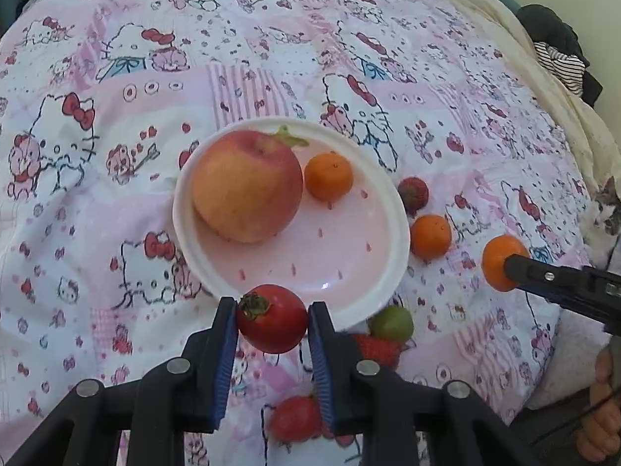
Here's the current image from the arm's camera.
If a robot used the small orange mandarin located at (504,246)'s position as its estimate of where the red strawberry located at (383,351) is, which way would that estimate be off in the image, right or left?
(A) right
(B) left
(A)
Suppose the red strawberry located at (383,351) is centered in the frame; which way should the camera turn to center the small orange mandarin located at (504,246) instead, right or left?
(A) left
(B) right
(B)
